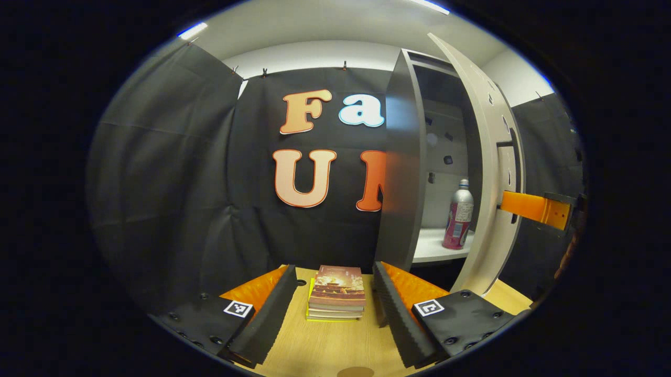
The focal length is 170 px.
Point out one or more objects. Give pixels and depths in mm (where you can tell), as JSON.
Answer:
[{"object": "white shelf", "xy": [432, 245], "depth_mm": 376}, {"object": "wooden table", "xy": [325, 351]}, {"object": "cabinet", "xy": [401, 173], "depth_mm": 428}, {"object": "pink label", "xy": [458, 214], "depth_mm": 334}, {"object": "brown round coaster", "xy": [355, 373]}]

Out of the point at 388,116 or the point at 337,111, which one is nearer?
the point at 388,116

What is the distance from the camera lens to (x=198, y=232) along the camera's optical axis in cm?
60.8

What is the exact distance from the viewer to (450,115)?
55.6 centimetres

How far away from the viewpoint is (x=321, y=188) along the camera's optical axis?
0.800 metres

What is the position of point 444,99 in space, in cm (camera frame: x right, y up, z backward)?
(49.0, 46.5, -51.3)

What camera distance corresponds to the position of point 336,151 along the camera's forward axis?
79.6 cm

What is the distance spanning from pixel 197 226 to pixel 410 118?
3.228 feet

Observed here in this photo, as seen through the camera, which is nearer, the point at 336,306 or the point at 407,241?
the point at 407,241

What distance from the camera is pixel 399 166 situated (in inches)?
17.51

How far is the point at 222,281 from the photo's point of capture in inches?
26.34

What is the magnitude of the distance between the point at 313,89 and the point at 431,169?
0.813 metres

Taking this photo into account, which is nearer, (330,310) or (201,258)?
(330,310)

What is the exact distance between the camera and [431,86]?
1.397ft

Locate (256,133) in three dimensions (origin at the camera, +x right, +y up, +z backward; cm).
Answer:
(-43.8, 37.6, -82.9)

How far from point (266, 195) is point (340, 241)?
47.7 cm

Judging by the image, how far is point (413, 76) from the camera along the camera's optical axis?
0.281 meters

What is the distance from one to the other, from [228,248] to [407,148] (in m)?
1.006
